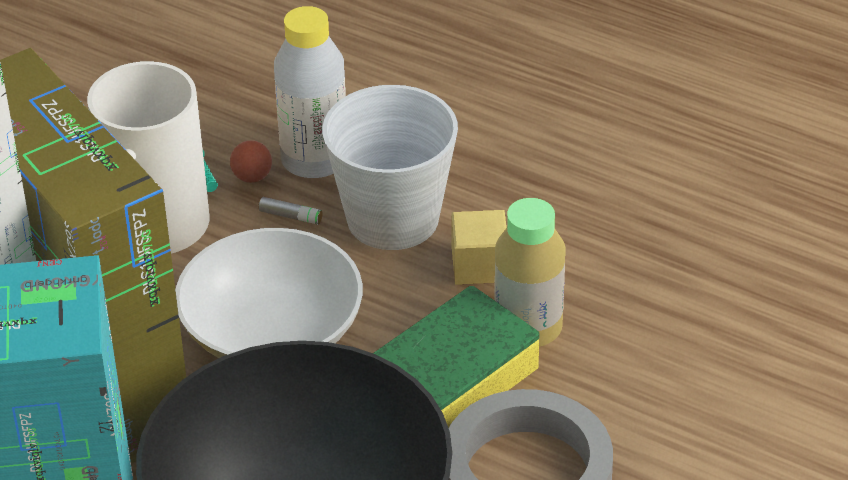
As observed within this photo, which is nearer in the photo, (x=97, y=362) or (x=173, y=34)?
(x=97, y=362)

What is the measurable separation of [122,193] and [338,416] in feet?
0.691

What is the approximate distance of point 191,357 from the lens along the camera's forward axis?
1485mm

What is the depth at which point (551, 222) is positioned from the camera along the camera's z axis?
1430mm

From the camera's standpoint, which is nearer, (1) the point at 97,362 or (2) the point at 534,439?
(1) the point at 97,362

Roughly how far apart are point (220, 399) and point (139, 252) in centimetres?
12.3

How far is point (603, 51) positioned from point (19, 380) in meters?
0.663

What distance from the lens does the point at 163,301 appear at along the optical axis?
1.349 metres

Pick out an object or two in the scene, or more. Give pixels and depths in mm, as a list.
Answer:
- bowl (268, 291): 1523 mm

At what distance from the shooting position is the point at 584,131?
164.6cm

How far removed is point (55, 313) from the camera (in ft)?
3.959

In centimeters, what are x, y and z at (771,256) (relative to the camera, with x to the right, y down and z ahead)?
(23.7, 1.1, 154.7)

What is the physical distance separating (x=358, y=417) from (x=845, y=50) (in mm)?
538

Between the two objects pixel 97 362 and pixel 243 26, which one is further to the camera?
pixel 243 26

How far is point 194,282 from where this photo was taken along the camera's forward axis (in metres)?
1.502

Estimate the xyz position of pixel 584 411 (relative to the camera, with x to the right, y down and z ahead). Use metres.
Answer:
(0.100, 0.107, 1.413)

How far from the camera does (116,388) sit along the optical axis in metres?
1.285

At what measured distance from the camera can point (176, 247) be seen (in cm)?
155.6
